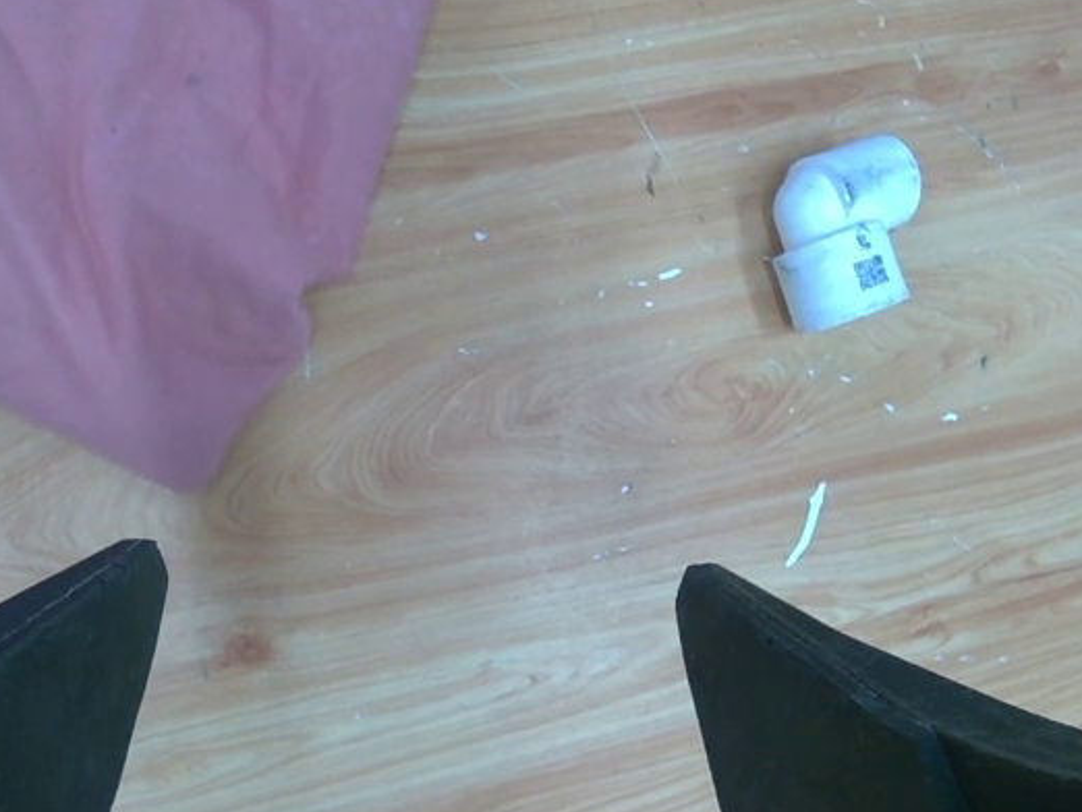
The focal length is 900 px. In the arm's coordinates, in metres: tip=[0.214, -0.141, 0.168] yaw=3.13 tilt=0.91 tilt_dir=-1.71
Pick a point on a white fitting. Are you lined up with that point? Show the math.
White fitting: at (848, 193)
Spot straight below the gripper: (349, 526)
Error right in the picture ≈ 0.159 m
Error up in the picture ≈ 0.114 m
Picture right, in the arm's axes = (cos(yaw), sin(yaw)) = (cos(3.13), sin(3.13)) = (-1.000, 0.012)
Picture up, in the arm's axes = (-sin(yaw), cos(yaw)) = (-0.012, -1.000)
Move = error right * picture right + error up * picture up = 0.159 * (-1.000, 0.012) + 0.114 * (-0.012, -1.000) = (-0.160, -0.112) m
Goal = tip + move = (0.214, -0.141) + (-0.160, -0.112) = (0.054, -0.253) m
Length of the move = sqrt((-0.160)^2 + (-0.112)^2) = 0.195 m
Lined up (within 0.02 m)? 0.195 >= 0.02, so no
